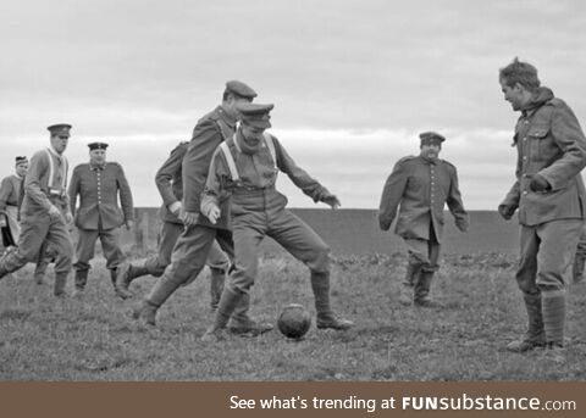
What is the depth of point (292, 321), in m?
10.000
